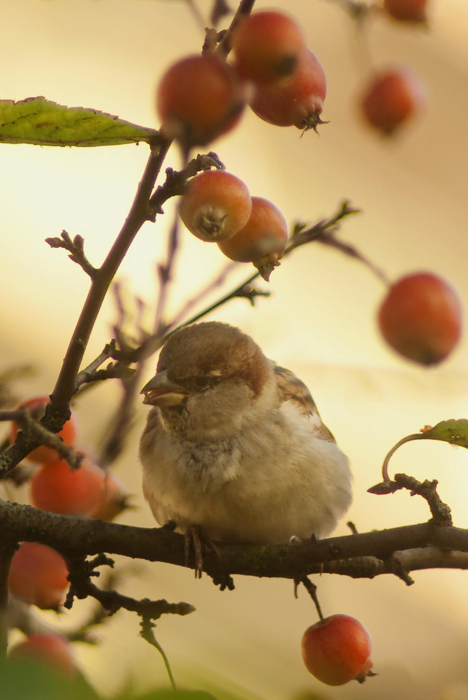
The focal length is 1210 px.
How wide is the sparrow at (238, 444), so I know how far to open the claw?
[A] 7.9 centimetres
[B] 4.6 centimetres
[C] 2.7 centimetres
[A] 7.9 centimetres
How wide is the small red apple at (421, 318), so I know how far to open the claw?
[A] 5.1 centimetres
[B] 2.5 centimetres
[B] 2.5 centimetres
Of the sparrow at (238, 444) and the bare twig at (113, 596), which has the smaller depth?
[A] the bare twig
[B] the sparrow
[A] the bare twig
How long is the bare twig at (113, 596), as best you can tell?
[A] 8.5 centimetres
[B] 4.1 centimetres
[B] 4.1 centimetres
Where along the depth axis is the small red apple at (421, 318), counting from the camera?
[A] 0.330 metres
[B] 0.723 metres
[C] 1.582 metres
[A] 0.330 metres
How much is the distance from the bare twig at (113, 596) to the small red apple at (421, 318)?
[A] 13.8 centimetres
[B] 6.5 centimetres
[A] 13.8 centimetres
